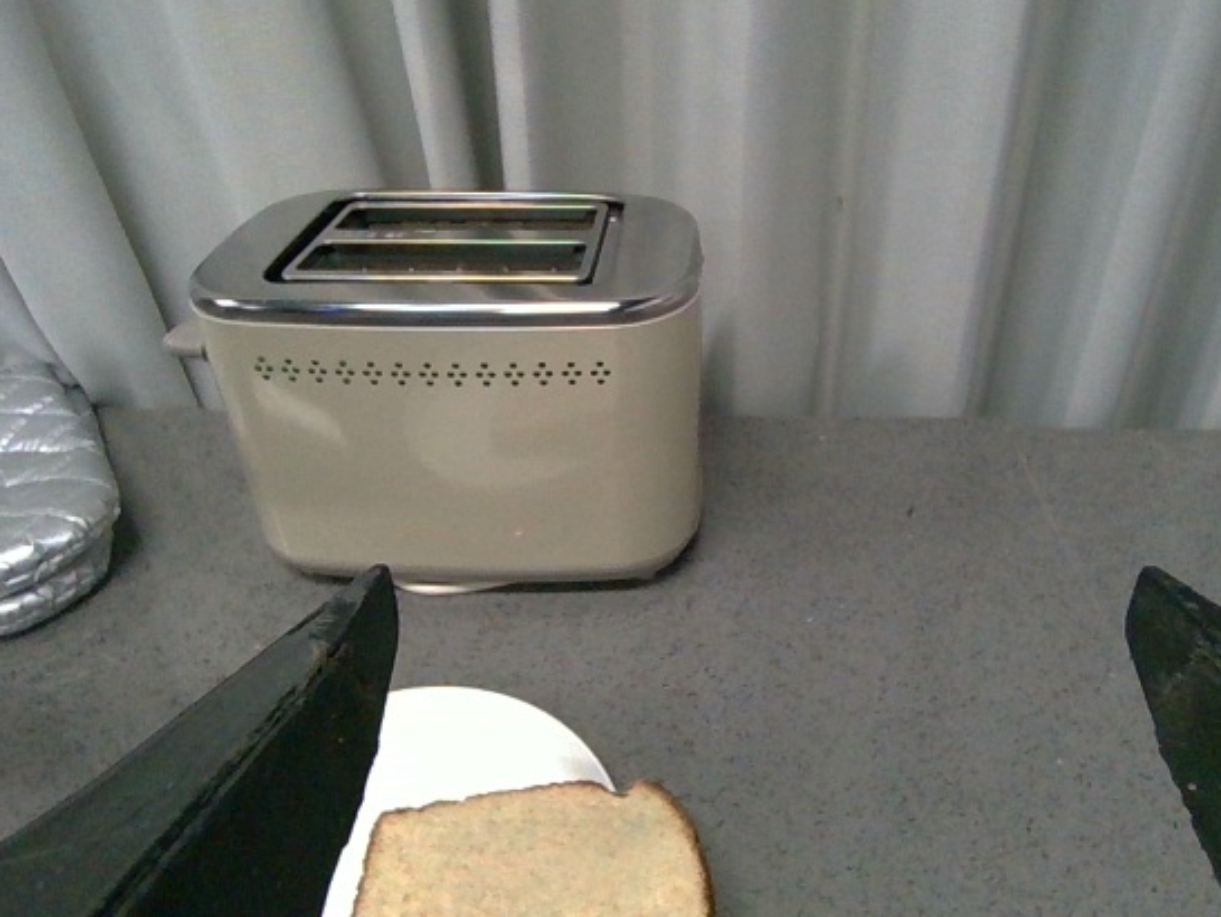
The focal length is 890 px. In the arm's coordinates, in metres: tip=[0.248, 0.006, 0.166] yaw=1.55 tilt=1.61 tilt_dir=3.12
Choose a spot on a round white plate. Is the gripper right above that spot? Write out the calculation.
Round white plate: at (455, 743)
Going straight down, the gripper lands: below the image
Error right in the image ≈ -0.117 m
Error up in the image ≈ 0.205 m
Image right, in the arm's axes = (cos(yaw), sin(yaw)) = (cos(1.55), sin(1.55)) = (0.021, 1.000)
Image up, in the arm's axes = (-sin(yaw), cos(yaw)) = (-1.000, 0.021)
Move = error right × image right + error up × image up = -0.117 × (0.021, 1.000) + 0.205 × (-1.000, 0.021) = (-0.207, -0.113) m
Goal = tip + move = (0.248, 0.006) + (-0.207, -0.113) = (0.041, -0.107) m
Distance to move = √((-0.207)² + (-0.113)²) = 0.236 m
Lined up (within 0.02 m)? 0.236 ≥ 0.02, so no
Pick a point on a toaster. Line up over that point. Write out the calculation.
Toaster: at (459, 374)
Going straight down, the gripper lands: below the image
Error right in the image ≈ -0.112 m
Error up in the image ≈ 0.290 m
Image right, in the arm's axes = (cos(yaw), sin(yaw)) = (cos(1.55), sin(1.55)) = (0.021, 1.000)
Image up, in the arm's axes = (-sin(yaw), cos(yaw)) = (-1.000, 0.021)
Move = error right × image right + error up × image up = -0.112 × (0.021, 1.000) + 0.290 × (-1.000, 0.021) = (-0.292, -0.106) m
Goal = tip + move = (0.248, 0.006) + (-0.292, -0.106) = (-0.044, -0.100) m
Distance to move = √((-0.292)² + (-0.106)²) = 0.311 m
Lined up to begin with (within 0.02 m)? 0.311 ≥ 0.02, so no
